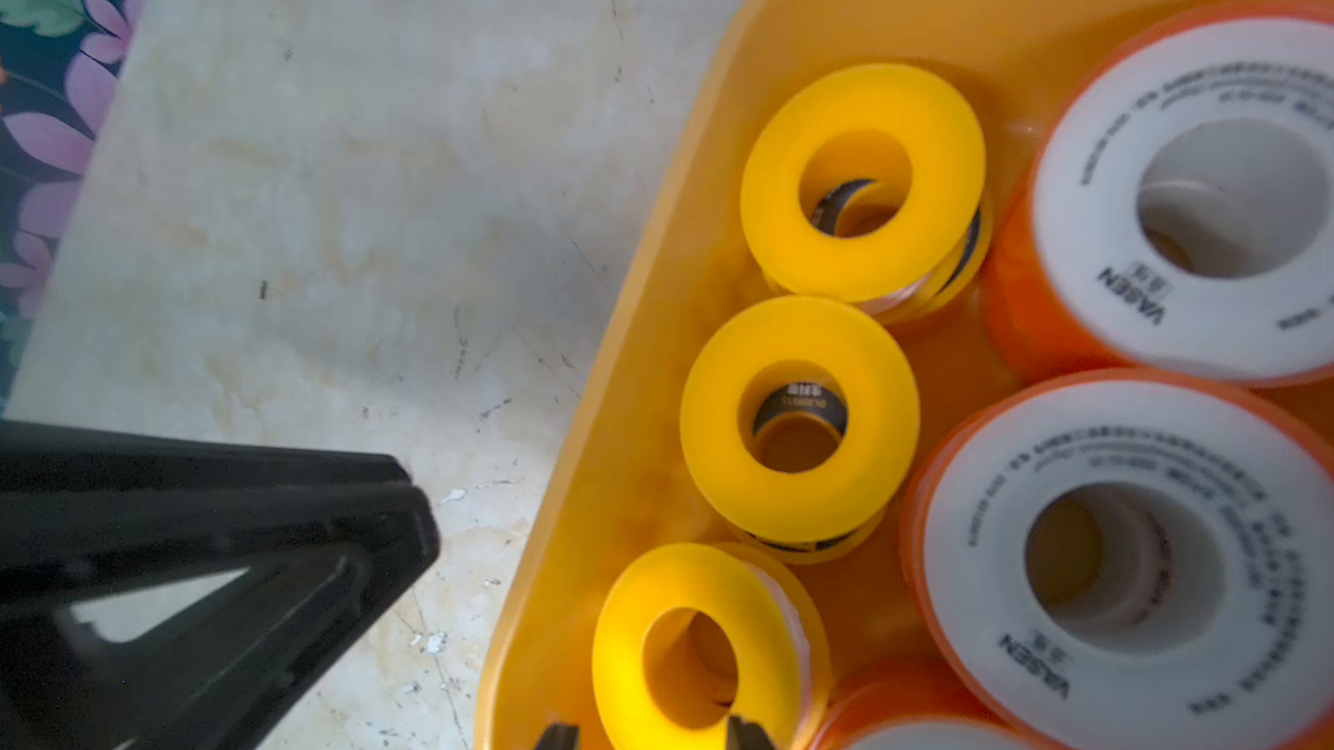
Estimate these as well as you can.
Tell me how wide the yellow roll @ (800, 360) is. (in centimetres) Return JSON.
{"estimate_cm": 5.4}
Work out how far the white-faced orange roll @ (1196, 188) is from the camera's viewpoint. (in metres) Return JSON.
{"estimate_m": 0.122}
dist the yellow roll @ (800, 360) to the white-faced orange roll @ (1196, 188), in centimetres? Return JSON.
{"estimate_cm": 9.2}
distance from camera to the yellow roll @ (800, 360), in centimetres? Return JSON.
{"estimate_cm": 13.2}
